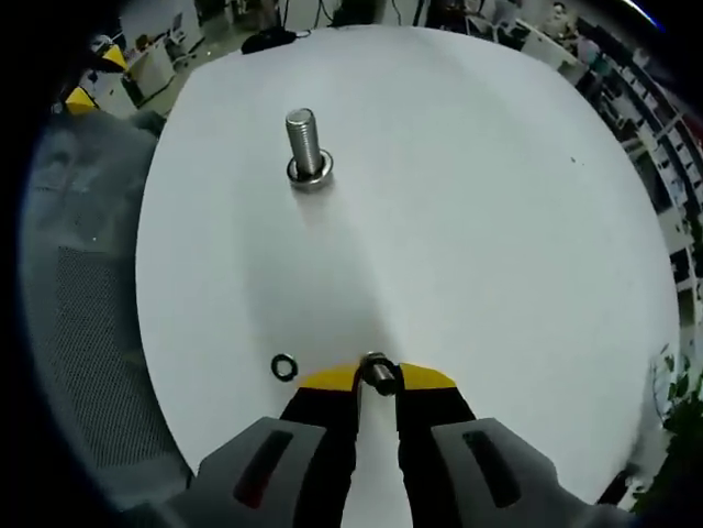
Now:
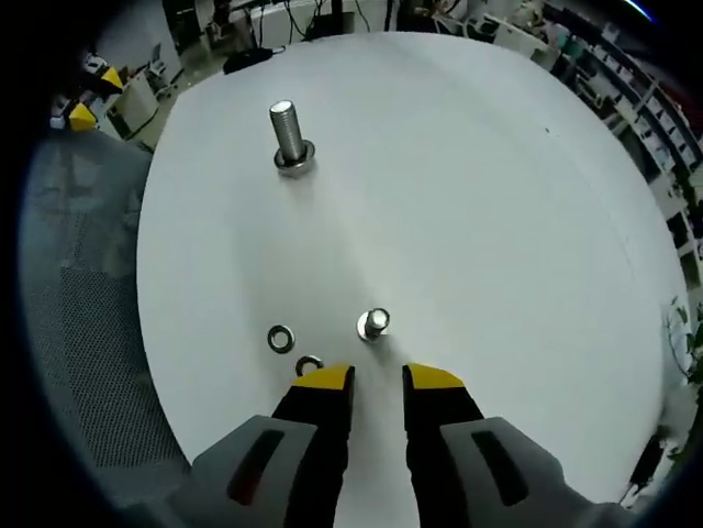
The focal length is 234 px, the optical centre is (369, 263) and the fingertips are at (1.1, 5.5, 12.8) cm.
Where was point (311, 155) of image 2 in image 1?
[328, 170]
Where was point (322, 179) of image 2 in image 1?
[338, 196]
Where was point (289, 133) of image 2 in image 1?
[306, 147]
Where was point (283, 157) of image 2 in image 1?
[298, 170]
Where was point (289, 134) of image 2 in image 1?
[306, 148]
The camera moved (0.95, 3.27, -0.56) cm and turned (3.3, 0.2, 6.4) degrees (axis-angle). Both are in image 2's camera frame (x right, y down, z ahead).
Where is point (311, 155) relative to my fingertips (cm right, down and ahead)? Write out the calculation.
Match in image 1: (328, 170)
Lens distortion: too large to triangulate
Depth ≈ 17.7 cm
Right of the camera ≈ -4.9 cm
Down from the camera ≈ -9.1 cm
From the fingertips = (right, down, depth) − fingertips = (-4.9, -9.1, 17.7) − (1.1, 5.5, 12.8) = (-6.0, -14.6, 4.9) cm
Is that point where the fingertips would close? no
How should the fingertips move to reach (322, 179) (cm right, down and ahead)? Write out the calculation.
Match in image 1: (338, 196)
Lens distortion: too large to triangulate
Depth ≈ 18.8 cm
Right of the camera ≈ -4.0 cm
Down from the camera ≈ -7.2 cm
From the fingertips = (right, down, depth) − fingertips = (-4.0, -7.2, 18.8) − (1.1, 5.5, 12.8) = (-5.1, -12.7, 6.0) cm
Is that point where the fingertips would close? no
